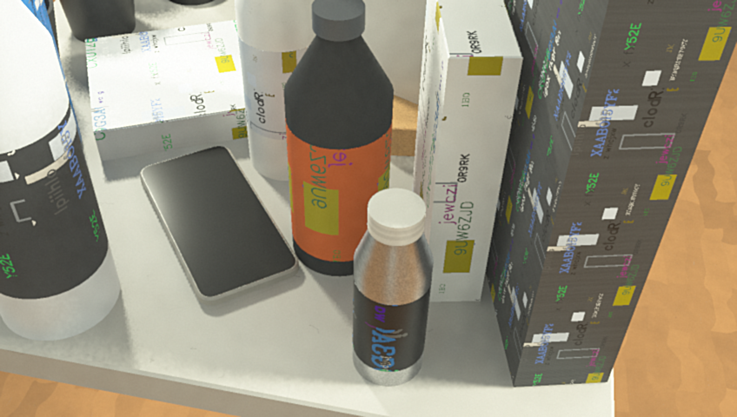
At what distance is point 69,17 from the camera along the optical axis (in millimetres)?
750

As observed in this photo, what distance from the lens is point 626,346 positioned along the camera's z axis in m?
1.684

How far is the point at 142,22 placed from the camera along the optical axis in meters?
0.793

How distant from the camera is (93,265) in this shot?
0.502 meters

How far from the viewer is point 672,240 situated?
190.8cm

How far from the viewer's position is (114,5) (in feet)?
2.429

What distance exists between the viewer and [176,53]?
0.703 meters

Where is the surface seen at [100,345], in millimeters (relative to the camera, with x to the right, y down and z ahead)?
(-167, 86, 515)

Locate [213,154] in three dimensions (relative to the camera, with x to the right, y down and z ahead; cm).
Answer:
(-12.0, -4.2, 63.9)

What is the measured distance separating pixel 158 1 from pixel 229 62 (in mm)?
178

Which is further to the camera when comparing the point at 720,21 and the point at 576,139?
the point at 576,139

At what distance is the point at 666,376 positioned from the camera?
1631mm

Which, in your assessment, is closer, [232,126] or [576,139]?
[576,139]

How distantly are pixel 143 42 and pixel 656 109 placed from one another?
1.605ft

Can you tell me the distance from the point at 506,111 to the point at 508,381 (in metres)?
0.169

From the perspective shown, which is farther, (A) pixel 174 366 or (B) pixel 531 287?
(A) pixel 174 366

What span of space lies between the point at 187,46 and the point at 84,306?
28.4 centimetres
